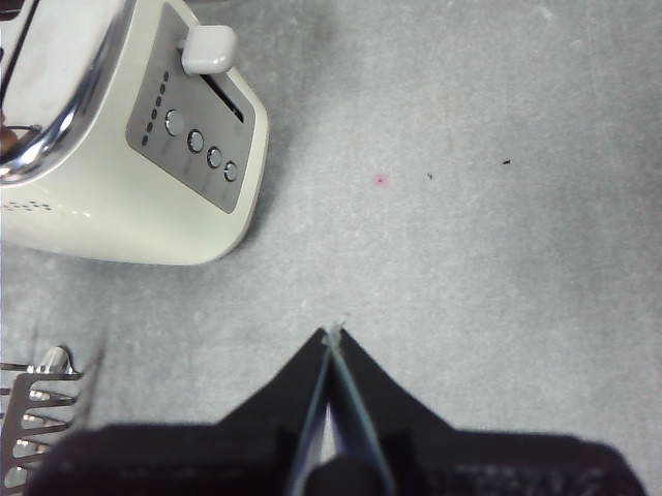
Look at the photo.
> camera to the toaster near [123, 155] distance pls
About 0.225 meters
> what is distance of point [322, 340] to the camera
About 0.118 meters
> Estimate the distance between the camera and point [498, 101].
About 0.334 meters
> What is the depth value of point [386, 269]?
About 0.324 meters
> Would you say point [68, 219] sits under 0.1 meters away from the camera?
No
> Calculate the distance from point [386, 269] to the toaster near [123, 155].
About 0.179 meters
> the depth at point [166, 373]?
About 0.351 meters
